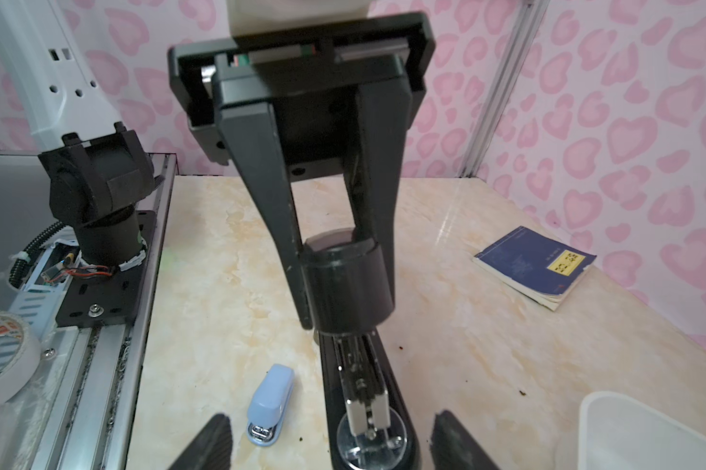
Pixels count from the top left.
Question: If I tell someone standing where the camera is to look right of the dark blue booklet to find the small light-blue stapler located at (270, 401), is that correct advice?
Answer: no

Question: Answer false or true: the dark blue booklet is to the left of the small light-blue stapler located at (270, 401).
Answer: false

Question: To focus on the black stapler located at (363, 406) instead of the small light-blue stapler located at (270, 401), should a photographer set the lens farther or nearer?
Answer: nearer

